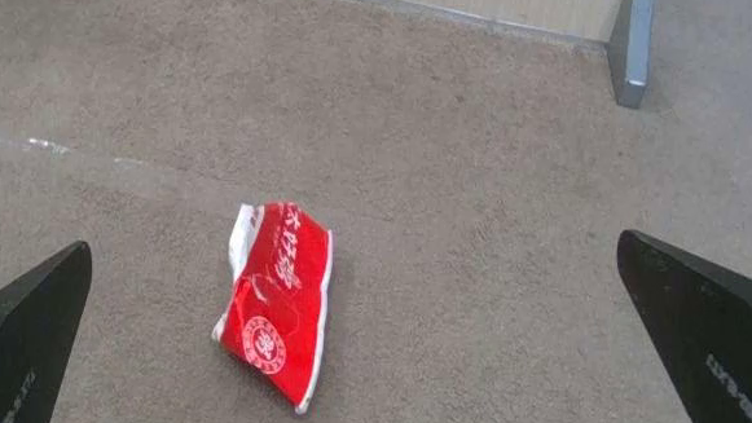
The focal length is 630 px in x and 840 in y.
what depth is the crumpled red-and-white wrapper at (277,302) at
535 mm

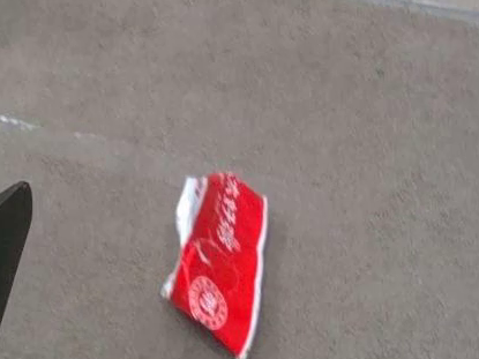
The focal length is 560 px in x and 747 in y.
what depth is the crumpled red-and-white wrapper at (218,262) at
539 mm

